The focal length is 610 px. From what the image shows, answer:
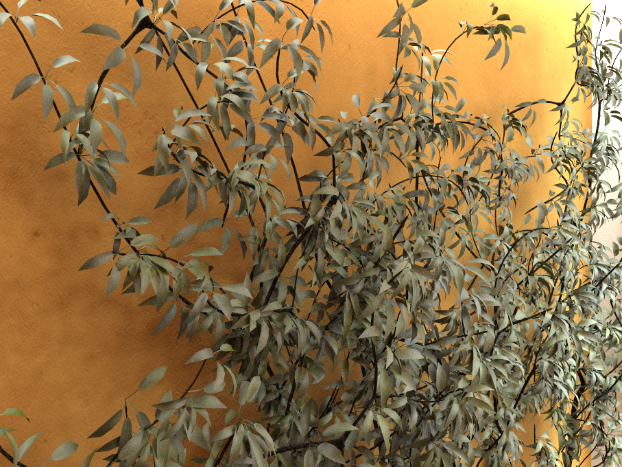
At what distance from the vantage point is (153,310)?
1564 mm

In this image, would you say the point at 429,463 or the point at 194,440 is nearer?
the point at 194,440

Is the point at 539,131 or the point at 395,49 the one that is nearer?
the point at 395,49

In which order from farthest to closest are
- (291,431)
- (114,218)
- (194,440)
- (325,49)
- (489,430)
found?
1. (489,430)
2. (325,49)
3. (291,431)
4. (114,218)
5. (194,440)

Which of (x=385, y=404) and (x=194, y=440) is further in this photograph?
(x=385, y=404)

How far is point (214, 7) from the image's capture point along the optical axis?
1.68m

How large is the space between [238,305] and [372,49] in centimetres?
115

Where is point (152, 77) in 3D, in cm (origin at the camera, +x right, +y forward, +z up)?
(-41, 156, 40)

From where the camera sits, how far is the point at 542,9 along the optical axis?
2.77 meters

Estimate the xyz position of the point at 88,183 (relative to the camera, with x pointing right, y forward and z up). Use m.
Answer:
(-0.48, 1.32, 0.11)

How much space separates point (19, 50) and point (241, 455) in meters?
1.00

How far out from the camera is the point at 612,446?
101 inches

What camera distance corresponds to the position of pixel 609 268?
2.60m

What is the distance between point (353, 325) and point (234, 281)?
1.20ft

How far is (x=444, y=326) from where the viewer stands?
2333 millimetres

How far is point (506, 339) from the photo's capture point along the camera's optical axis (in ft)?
6.06

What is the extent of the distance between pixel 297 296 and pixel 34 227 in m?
0.64

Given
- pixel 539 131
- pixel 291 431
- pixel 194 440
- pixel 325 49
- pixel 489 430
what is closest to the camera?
pixel 194 440

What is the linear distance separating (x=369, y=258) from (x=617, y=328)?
1518 millimetres

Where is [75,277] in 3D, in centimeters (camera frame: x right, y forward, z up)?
(-56, 143, -11)

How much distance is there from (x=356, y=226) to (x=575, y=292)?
1.36m

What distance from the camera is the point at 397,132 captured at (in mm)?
1654

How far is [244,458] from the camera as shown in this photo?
114 centimetres
